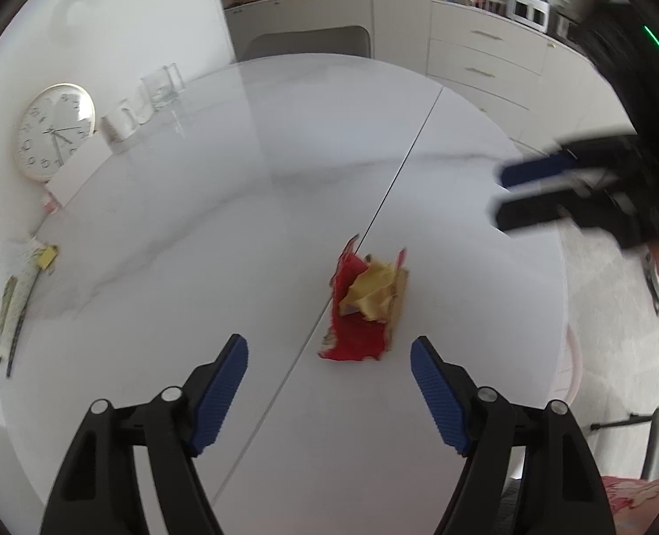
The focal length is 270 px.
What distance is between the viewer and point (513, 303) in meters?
0.224

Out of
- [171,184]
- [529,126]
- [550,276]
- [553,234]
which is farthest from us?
[529,126]

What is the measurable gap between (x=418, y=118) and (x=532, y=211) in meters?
0.364

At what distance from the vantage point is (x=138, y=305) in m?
0.255

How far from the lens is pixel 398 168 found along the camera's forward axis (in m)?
0.329

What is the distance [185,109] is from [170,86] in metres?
0.170

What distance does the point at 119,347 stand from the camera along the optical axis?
229 mm

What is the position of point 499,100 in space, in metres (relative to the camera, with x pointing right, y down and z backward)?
(1.204, -1.198, -1.367)

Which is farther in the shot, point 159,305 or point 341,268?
point 159,305

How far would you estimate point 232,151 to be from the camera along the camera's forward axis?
0.383 meters

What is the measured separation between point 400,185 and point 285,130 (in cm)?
21.9

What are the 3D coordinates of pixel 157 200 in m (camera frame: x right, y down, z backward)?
(-0.263, -0.105, -0.346)

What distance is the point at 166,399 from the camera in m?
0.067

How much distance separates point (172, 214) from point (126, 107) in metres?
0.485

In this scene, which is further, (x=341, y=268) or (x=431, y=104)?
(x=431, y=104)

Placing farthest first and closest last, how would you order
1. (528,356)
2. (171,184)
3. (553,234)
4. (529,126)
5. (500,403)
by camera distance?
1. (529,126)
2. (171,184)
3. (553,234)
4. (528,356)
5. (500,403)

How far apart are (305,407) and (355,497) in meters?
0.089

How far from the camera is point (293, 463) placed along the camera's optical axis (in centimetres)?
17.1

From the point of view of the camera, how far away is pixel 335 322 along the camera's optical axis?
206 mm

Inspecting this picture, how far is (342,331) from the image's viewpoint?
0.682 ft

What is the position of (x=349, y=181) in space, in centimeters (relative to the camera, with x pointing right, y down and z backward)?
(2.4, -10.6, -32.1)

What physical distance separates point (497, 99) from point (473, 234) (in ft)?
6.247

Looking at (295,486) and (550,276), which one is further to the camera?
(550,276)
